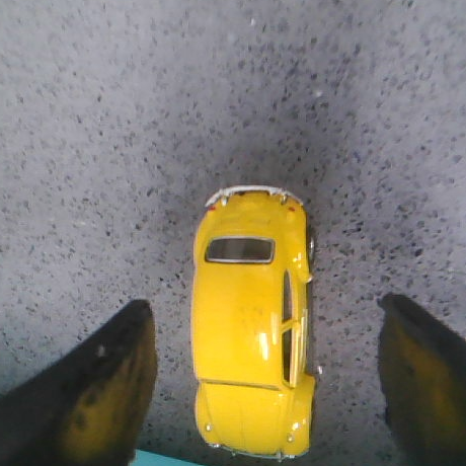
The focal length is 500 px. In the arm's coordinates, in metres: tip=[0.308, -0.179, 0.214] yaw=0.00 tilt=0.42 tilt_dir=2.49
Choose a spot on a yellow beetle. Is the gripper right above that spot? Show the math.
Yellow beetle: at (254, 246)
Spot straight below the gripper: (331, 279)
Error right in the picture ≈ -0.023 m
Error up in the picture ≈ 0.016 m
Picture right, in the arm's axes = (cos(yaw), sin(yaw)) = (cos(0.00), sin(0.00)) = (1.000, 0.000)
Picture up, in the arm's axes = (-sin(yaw), cos(yaw)) = (0.000, 1.000)
Move = error right × picture right + error up × picture up = -0.023 × (1.000, 0.000) + 0.016 × (0.000, 1.000) = (-0.023, 0.016) m
Target = tip + move = (0.308, -0.179) + (-0.023, 0.016) = (0.285, -0.163) m
Distance to move = √((-0.023)² + 0.016²) = 0.028 m
Lined up (within 0.02 m)? 0.028 ≥ 0.02, so no
